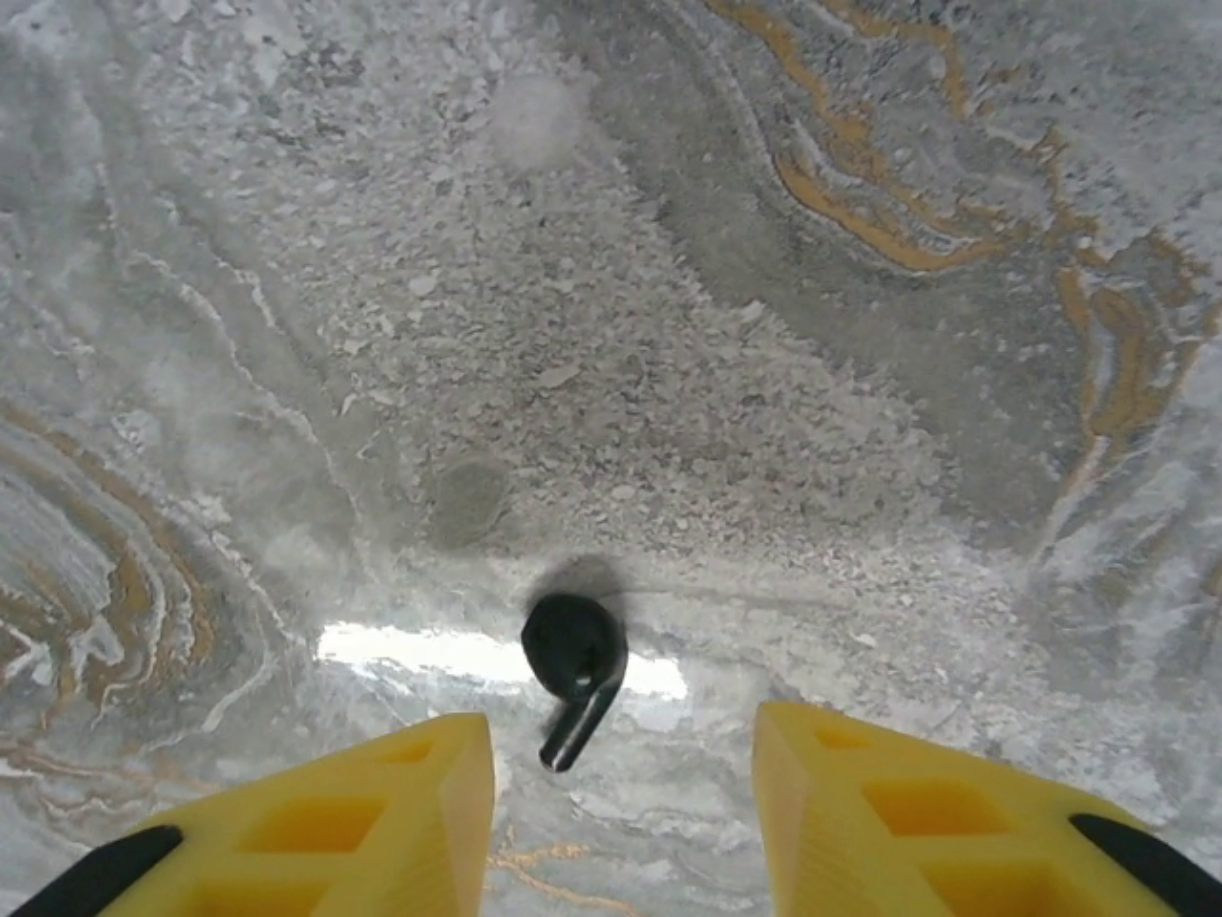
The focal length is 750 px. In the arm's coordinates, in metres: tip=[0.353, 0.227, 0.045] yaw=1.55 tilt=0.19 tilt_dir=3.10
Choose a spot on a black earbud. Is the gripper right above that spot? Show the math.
Black earbud: pixel (575, 640)
Going straight down, the gripper lands at: (619, 648)
Error right in the picture: about -0.007 m
Error up in the picture: about 0.002 m
Picture right, in the arm's axes = (cos(yaw), sin(yaw)) = (cos(1.55), sin(1.55)) = (0.021, 1.000)
Picture up, in the arm's axes = (-sin(yaw), cos(yaw)) = (-1.000, 0.021)
Move = error right * picture right + error up * picture up = -0.007 * (0.021, 1.000) + 0.002 * (-1.000, 0.021) = (-0.002, -0.007) m
Target = tip + move = (0.353, 0.227) + (-0.002, -0.007) = (0.351, 0.220) m
Distance to move = sqrt((-0.002)^2 + (-0.007)^2) = 0.007 m
Lined up (within 0.02 m)? 0.007 < 0.02, so yes
